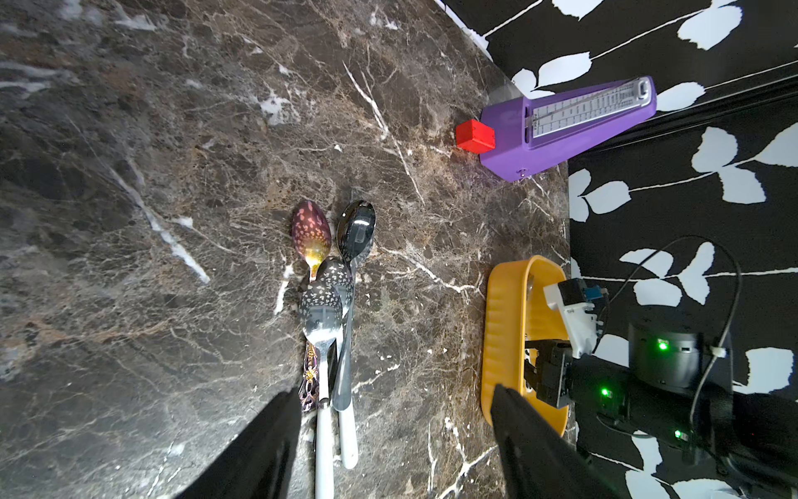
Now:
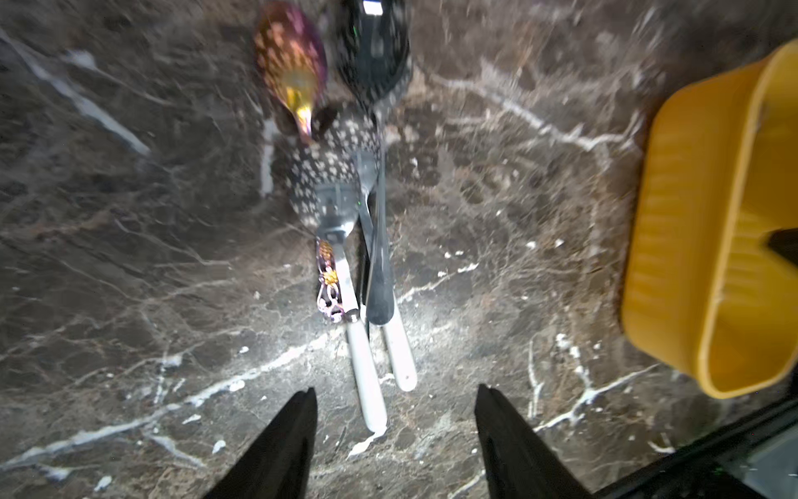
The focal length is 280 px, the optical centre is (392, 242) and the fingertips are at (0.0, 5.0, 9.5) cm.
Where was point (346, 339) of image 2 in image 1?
[313, 424]
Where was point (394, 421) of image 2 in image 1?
out of view
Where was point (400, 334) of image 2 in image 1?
[350, 418]
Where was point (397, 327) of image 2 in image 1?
[349, 413]
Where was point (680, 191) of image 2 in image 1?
[502, 321]
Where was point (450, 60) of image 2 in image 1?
[391, 239]
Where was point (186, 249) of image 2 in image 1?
[214, 351]
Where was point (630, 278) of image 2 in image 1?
[484, 375]
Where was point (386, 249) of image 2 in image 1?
[349, 353]
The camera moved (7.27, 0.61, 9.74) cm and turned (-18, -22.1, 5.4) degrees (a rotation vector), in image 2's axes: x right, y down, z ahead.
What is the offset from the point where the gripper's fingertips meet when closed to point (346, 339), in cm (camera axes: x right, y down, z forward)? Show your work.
Match in image 1: (313, 424)
Lens distortion: small
Without the rotation = (313, 424) rotated by (18, 22.1, -5.4) degrees = (438, 315)
Disparity in x = 438 - 346 = 92 px
Pixels from centre = 438 - 392 = 46 px
Depth = (focal length · move right - pixels from centre · move ahead) / disparity = (280 · 7.27 - 46 · 9.74) / 92 = (2035.6 - 448.04) / 92 = 1587.56 / 92 = 17.3 cm
Right of the camera ≈ -2.8 cm
Down from the camera ≈ 5.6 cm
From the fingertips = (right, down, depth) - fingertips = (-2.8, 5.6, 17.3) - (0.0, 5.0, 9.5) = (-2.8, 0.6, 7.8) cm
Between the fingers? no
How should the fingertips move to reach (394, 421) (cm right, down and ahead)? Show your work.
Match in image 1: out of view, so can't triangulate
Depth by eye ≈ 20.3 cm
Right of the camera ≈ 0.2 cm
Down from the camera ≈ 12.1 cm
From the fingertips = (right, down, depth) - fingertips = (0.2, 12.1, 20.3) - (0.0, 5.0, 9.5) = (0.2, 7.1, 10.8) cm
Between the fingers? no
